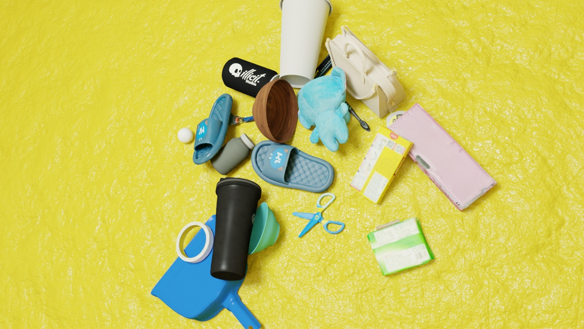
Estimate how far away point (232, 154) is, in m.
1.000
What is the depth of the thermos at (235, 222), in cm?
92.6
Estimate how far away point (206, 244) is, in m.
0.967
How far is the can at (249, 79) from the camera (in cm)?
105.7
